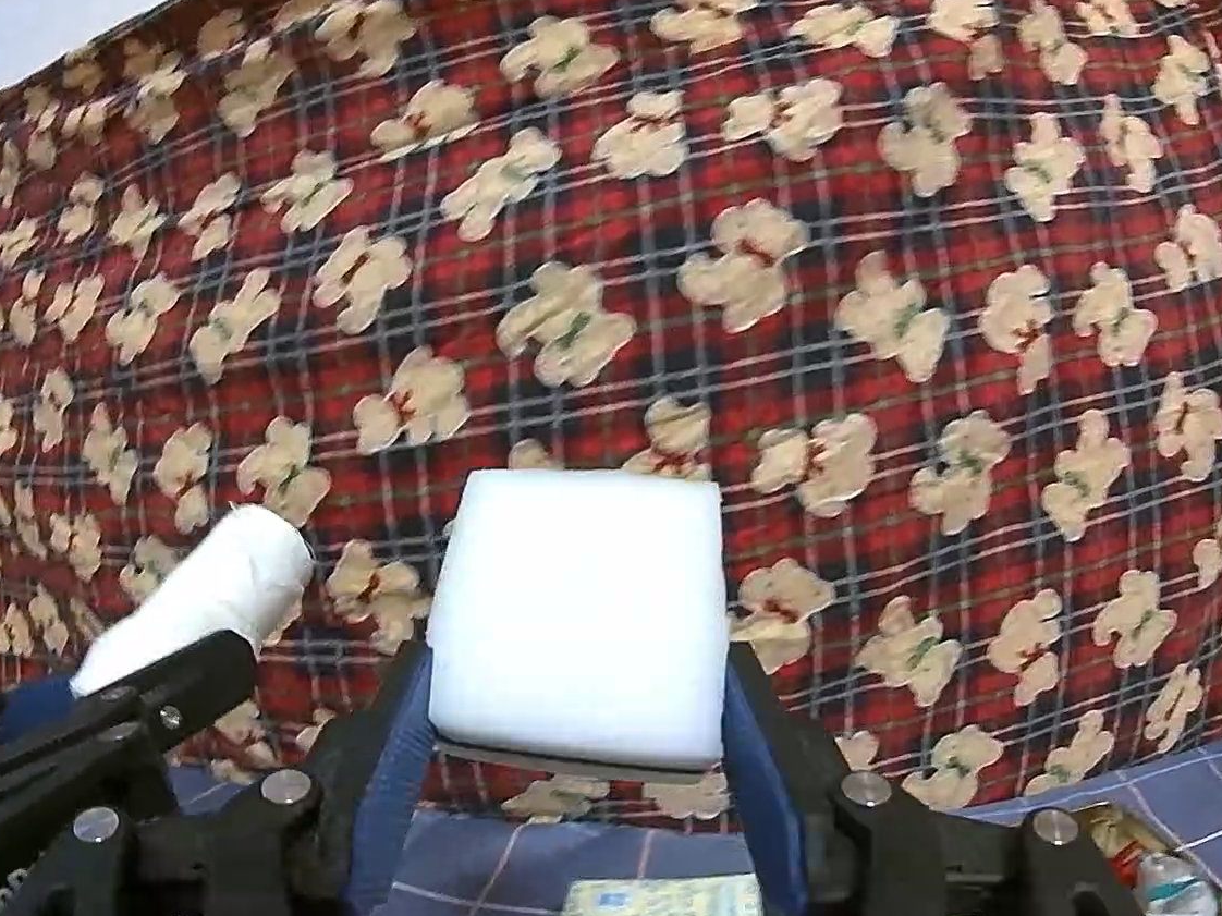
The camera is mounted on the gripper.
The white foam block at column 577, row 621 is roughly 5.3 cm across.
